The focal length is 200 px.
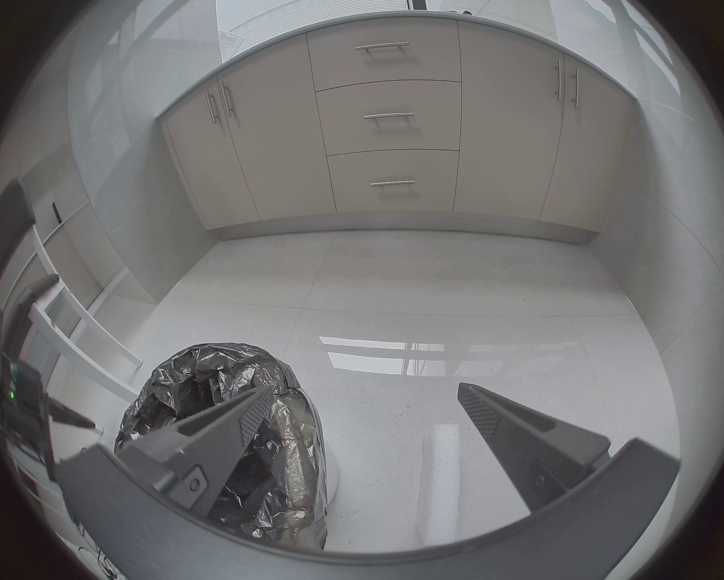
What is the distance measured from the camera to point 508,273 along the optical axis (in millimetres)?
563

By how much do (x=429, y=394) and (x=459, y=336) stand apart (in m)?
0.160

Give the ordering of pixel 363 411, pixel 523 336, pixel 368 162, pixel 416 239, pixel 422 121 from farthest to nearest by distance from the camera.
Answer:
1. pixel 416 239
2. pixel 368 162
3. pixel 422 121
4. pixel 523 336
5. pixel 363 411

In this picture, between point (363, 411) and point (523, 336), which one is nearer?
point (363, 411)

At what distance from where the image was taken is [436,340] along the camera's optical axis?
0.435 metres

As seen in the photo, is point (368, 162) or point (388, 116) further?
point (368, 162)

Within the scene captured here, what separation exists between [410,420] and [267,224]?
0.976m

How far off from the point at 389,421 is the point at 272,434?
26.9cm

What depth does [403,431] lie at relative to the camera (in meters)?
0.306

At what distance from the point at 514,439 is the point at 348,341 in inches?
16.85

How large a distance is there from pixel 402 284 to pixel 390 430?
389 mm

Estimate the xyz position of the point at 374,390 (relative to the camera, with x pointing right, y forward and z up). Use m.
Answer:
(0.026, 0.370, -0.203)

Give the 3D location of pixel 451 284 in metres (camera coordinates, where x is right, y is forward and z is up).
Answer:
(0.271, 0.557, 0.017)

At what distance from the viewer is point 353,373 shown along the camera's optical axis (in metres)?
0.401

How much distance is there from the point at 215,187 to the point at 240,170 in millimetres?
188

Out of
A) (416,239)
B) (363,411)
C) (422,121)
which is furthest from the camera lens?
(416,239)

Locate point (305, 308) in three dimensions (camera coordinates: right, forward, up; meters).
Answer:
(-0.162, 0.553, -0.052)

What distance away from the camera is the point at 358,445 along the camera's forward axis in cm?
29.7

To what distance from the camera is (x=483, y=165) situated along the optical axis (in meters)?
0.520

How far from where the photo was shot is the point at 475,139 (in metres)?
0.470

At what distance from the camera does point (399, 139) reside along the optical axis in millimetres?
523

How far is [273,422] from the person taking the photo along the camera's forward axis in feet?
0.423

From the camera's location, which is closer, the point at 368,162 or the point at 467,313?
the point at 467,313
